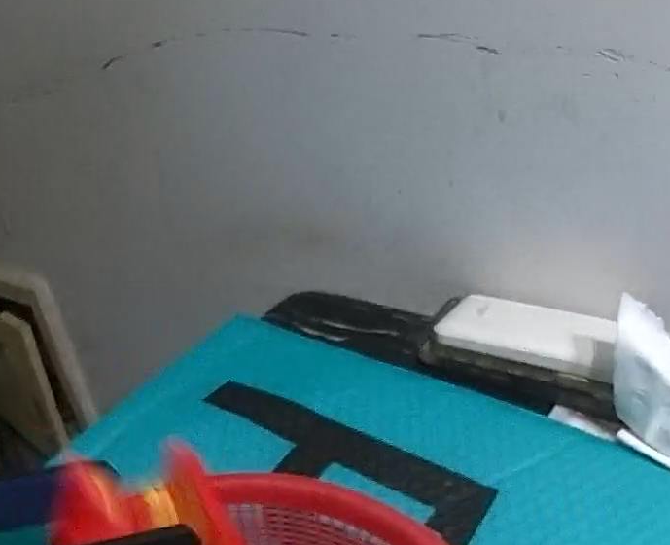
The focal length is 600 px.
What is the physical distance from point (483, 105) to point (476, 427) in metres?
0.194

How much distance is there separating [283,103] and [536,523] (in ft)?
1.083

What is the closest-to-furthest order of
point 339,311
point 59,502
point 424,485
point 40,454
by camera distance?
1. point 59,502
2. point 424,485
3. point 339,311
4. point 40,454

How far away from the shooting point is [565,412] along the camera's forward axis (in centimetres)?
30.7

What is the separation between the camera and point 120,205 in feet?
1.919

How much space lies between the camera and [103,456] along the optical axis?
307 mm

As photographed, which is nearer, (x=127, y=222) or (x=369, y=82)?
(x=369, y=82)

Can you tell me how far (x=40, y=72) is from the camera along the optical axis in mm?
568

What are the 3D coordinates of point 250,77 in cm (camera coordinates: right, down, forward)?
(-6.5, -15.0, 43.6)

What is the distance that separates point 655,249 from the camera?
0.324 metres

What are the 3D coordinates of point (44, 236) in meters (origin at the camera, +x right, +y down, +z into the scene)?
(-0.364, -0.065, 0.697)

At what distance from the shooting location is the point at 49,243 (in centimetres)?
69.9

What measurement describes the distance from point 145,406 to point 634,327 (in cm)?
27.8

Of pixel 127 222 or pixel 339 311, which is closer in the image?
pixel 339 311

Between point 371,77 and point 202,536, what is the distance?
12.22 inches

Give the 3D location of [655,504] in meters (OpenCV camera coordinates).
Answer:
(0.156, 0.106, 0.243)

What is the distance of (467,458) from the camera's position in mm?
285

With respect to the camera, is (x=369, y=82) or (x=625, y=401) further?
(x=369, y=82)

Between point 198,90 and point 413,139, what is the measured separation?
0.190 m

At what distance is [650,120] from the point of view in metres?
0.299

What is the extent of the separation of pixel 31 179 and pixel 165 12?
1.048 feet

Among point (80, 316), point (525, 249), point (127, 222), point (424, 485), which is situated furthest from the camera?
point (80, 316)

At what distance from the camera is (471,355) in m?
0.348
